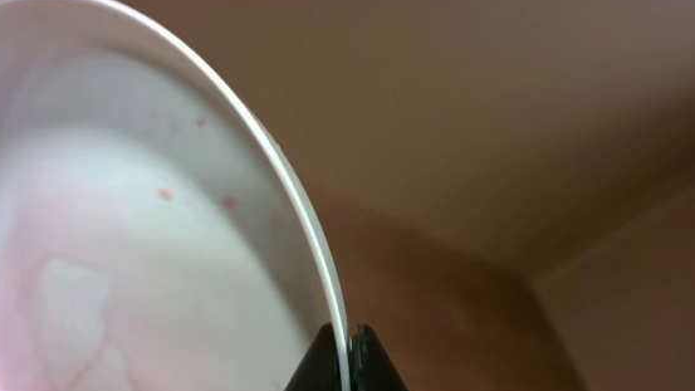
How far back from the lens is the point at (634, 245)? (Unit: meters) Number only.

0.762

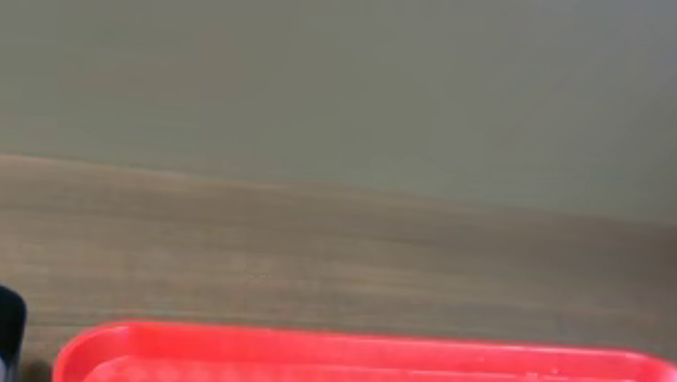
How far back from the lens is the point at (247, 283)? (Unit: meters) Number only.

0.466

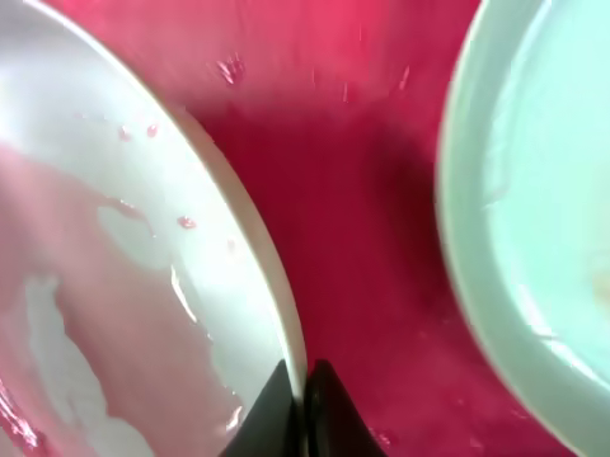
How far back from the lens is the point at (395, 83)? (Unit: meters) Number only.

0.131

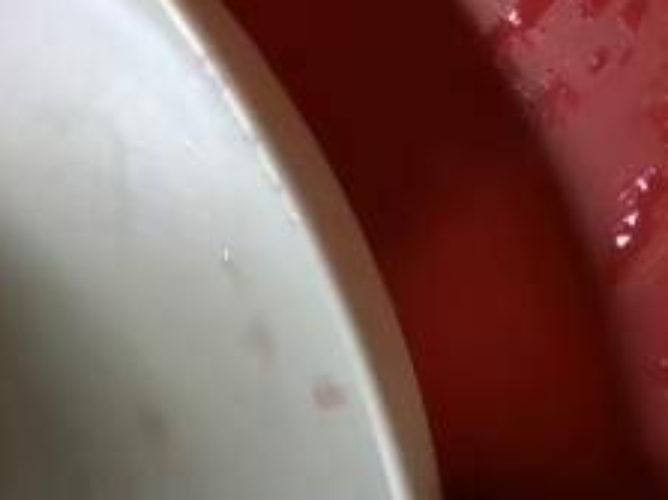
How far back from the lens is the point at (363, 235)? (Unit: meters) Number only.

0.097

